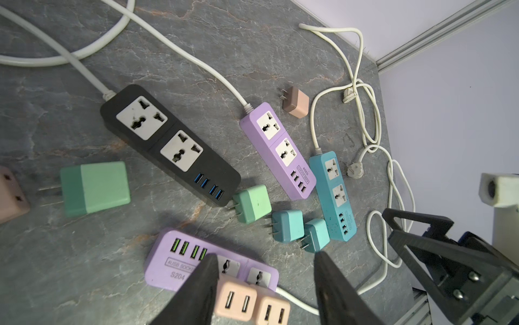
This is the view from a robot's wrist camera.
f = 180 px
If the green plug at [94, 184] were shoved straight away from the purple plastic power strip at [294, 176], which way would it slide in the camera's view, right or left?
left
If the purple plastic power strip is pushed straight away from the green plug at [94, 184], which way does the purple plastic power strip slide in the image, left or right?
right
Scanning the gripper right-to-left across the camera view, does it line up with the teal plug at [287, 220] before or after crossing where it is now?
before
